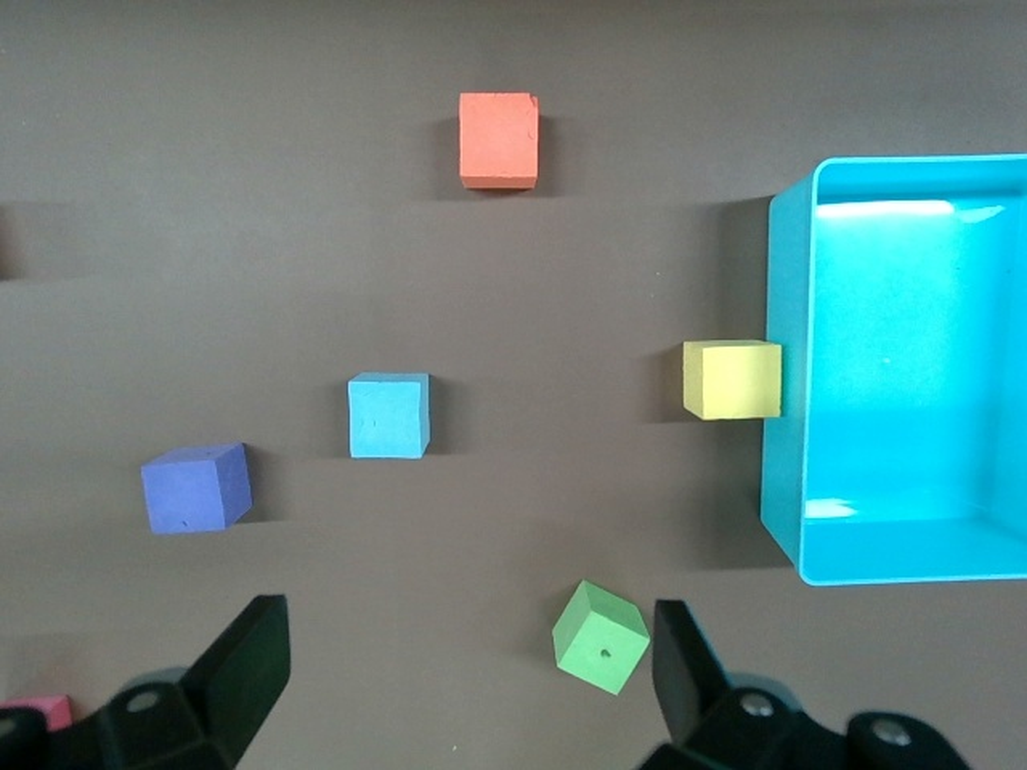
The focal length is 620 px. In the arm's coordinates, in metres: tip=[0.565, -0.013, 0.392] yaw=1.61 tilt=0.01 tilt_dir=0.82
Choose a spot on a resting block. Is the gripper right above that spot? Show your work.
Resting block: at (600, 637)
Going straight down, the gripper lands at: (499, 401)
Gap right in the image: about 0.083 m
Gap up in the image: about -0.198 m
Image right, in the arm's axes = (cos(yaw), sin(yaw)) = (cos(1.61), sin(1.61)) = (-0.039, 0.999)
Image up, in the arm's axes = (-sin(yaw), cos(yaw)) = (-0.999, -0.039)
Move = gap right * image right + gap up * image up = 0.083 * (-0.039, 0.999) + (-0.198) * (-0.999, -0.039) = (0.195, 0.091) m
New position = tip + move = (0.565, -0.013) + (0.195, 0.091) = (0.760, 0.078) m
Length of the move = sqrt(0.195^2 + 0.091^2) = 0.215 m
Lined up (within 0.02 m)? 0.215 >= 0.02, so no
